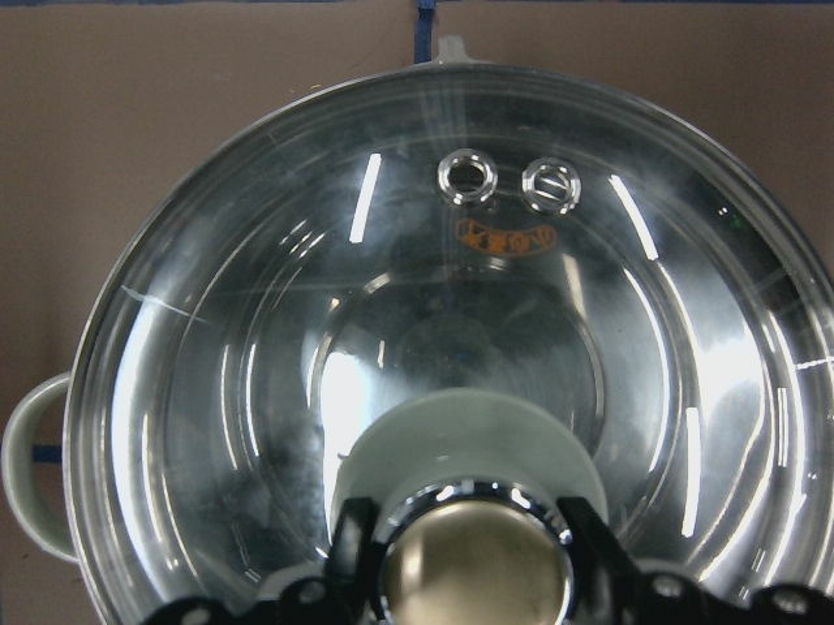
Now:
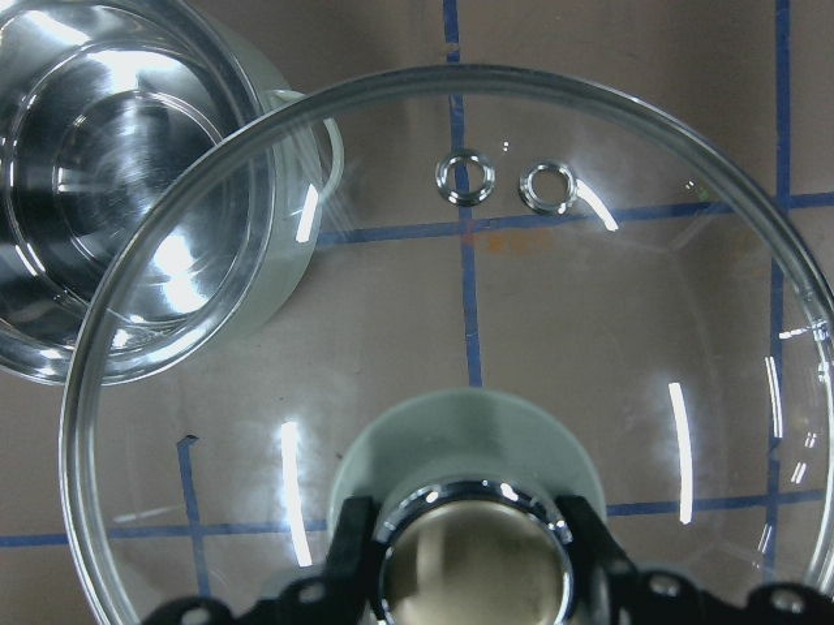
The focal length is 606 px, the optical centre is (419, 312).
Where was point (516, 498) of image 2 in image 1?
moved
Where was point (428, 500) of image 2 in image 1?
moved
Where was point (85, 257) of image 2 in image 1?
hidden
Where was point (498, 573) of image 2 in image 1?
moved
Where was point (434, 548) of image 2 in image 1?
moved
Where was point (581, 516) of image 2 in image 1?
on the gripper
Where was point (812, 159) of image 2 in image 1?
out of view
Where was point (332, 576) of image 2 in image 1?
on the gripper
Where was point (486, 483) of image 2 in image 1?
moved
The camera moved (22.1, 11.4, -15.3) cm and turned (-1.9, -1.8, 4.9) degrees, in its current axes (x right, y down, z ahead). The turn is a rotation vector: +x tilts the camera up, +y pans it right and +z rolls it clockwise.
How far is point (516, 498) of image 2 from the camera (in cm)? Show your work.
In image 1: it moved, so can't triangulate
Estimated depth ≈ 12.5 cm
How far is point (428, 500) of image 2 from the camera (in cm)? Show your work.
In image 1: it moved, so can't triangulate
Estimated depth ≈ 12.5 cm
